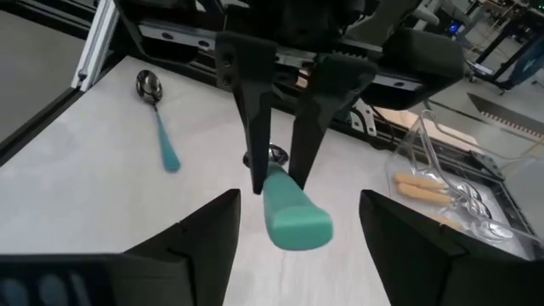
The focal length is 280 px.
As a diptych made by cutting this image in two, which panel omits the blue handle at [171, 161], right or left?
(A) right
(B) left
(A) right
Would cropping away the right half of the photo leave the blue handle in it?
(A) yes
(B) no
(A) yes
